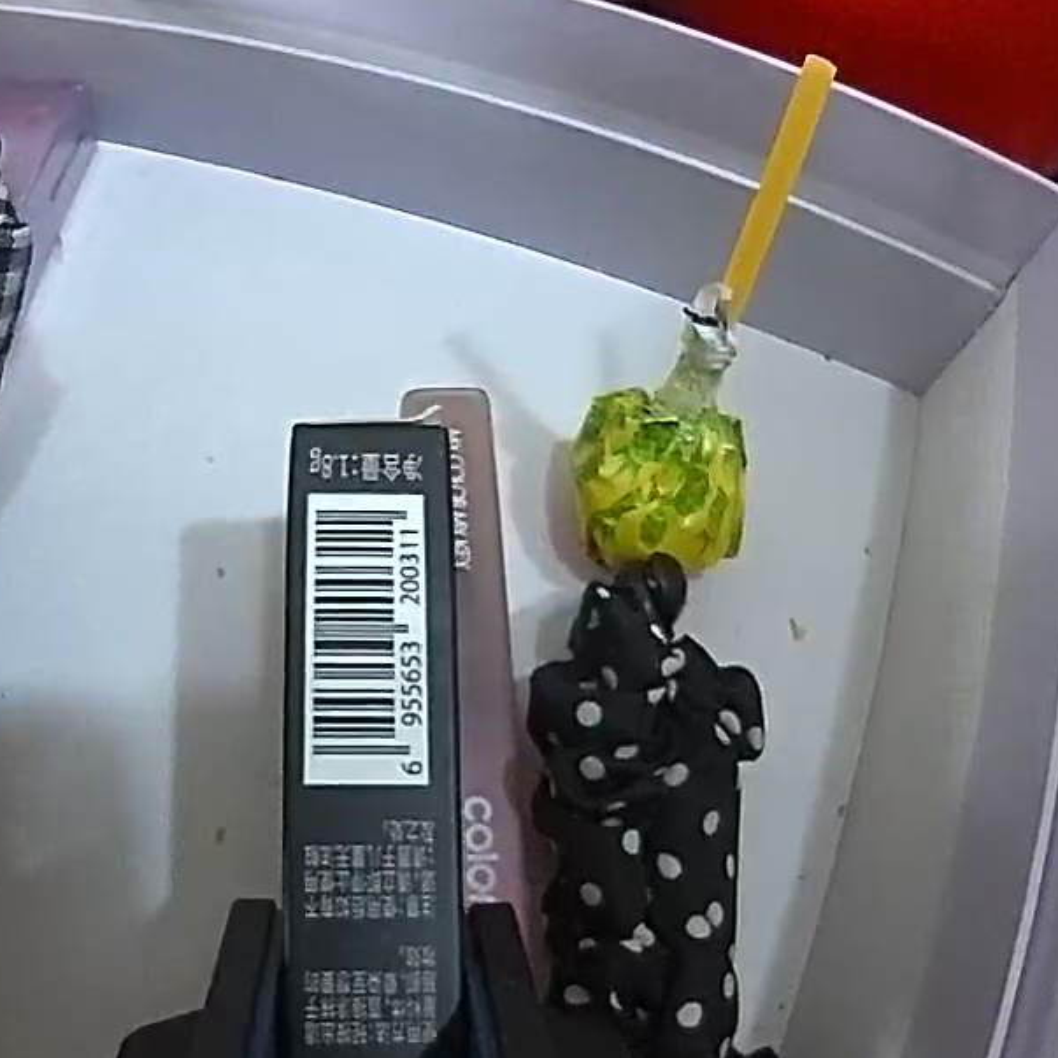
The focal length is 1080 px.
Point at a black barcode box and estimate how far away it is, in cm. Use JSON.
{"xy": [371, 492], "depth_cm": 10.9}
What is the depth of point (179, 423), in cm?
16.3
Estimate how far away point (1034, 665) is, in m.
0.103
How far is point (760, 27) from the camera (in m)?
0.160
